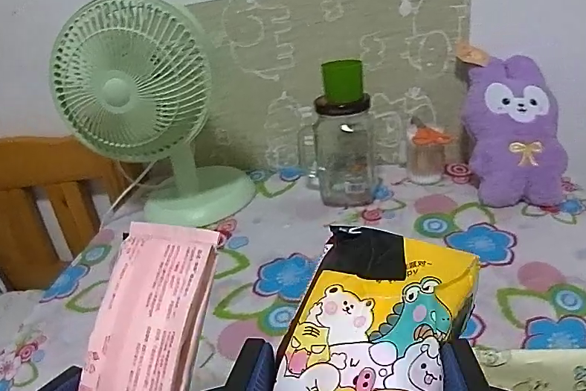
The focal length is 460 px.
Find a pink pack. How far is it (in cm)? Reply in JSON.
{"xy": [149, 329], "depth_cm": 12.7}
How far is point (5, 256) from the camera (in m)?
0.850
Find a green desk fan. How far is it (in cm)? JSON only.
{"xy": [137, 98], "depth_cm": 45.7}
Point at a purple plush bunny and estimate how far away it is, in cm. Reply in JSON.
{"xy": [517, 143], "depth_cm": 56.0}
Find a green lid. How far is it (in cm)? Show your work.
Pixel: (343, 82)
Opposite edges: (341, 59), (345, 104)
Span in pixels = √((345 - 341)² + (104 - 59)²) = 45 px
Real span ≈ 5.6 cm
Distance = focal length · real span / span in pixels = 460 · 5.6 / 45 = 57.2 cm
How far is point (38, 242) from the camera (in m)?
0.826
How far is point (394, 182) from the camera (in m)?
0.668
